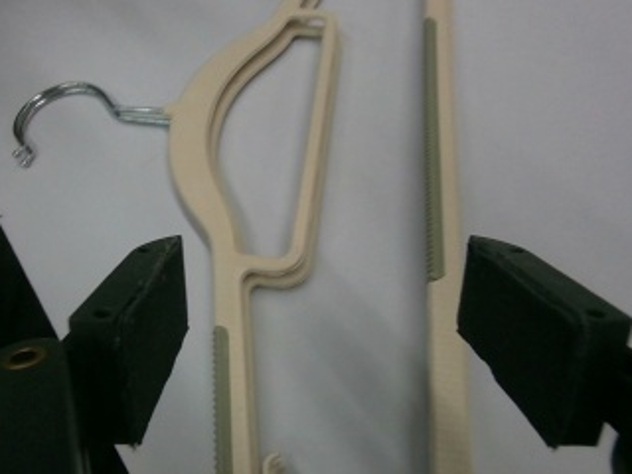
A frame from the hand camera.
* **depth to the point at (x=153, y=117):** 20.6 centimeters
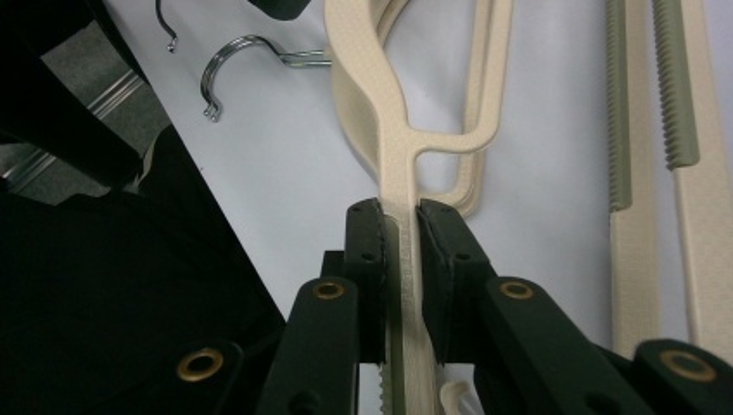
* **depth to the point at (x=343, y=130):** 17.7 centimeters
